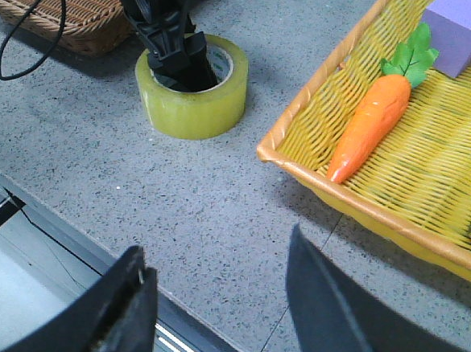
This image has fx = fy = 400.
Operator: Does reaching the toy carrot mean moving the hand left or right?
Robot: Right.
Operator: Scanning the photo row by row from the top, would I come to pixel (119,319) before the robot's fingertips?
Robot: No.
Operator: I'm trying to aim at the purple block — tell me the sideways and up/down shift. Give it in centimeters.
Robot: That's 22.4 cm right and 6.9 cm up.
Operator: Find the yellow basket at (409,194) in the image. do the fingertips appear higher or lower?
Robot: In the image, the fingertips appear lower than the yellow basket at (409,194).
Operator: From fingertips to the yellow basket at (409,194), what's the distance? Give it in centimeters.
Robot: About 27.8 cm from the yellow basket at (409,194).
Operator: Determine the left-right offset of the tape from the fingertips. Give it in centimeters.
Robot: Estimate: 1.2 cm left.
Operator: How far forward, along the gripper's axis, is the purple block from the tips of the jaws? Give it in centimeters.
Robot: 31.7 cm from the fingertips.
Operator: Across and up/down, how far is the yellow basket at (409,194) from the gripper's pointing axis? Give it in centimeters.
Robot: The gripper should go 16.4 cm right and 7.4 cm down.
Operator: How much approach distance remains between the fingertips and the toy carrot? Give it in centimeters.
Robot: It's 25.9 cm.
